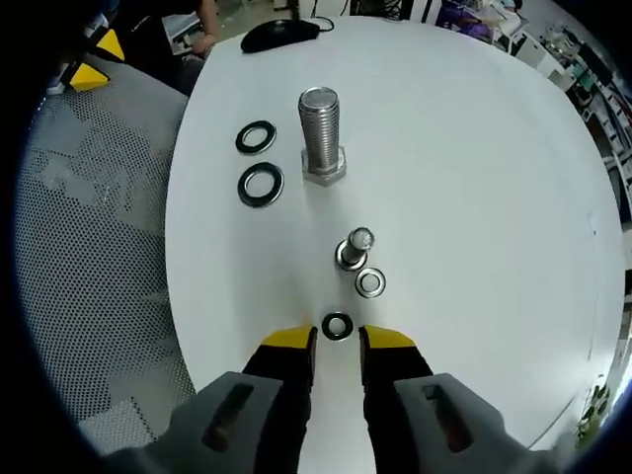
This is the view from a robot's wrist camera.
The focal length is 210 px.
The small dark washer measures 1.9 cm across.
